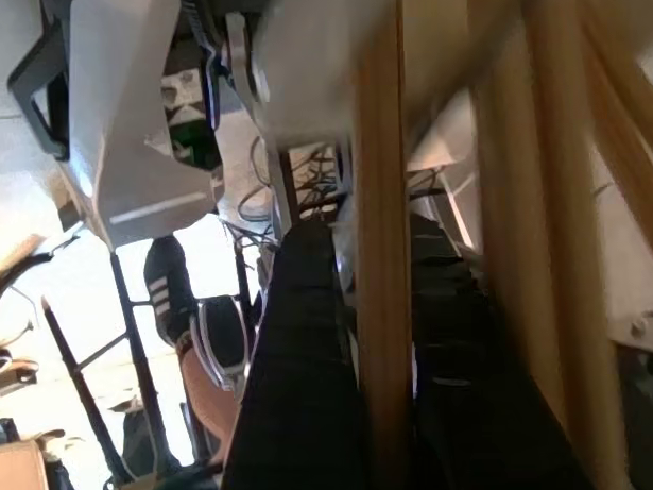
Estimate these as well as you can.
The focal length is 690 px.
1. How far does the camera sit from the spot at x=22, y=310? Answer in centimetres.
164.5 cm
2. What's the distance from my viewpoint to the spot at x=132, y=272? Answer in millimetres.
1579 mm
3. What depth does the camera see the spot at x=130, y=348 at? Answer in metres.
1.544 m
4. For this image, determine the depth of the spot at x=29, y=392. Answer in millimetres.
2223 mm
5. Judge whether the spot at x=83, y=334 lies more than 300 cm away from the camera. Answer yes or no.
no
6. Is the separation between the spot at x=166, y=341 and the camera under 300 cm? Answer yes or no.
yes
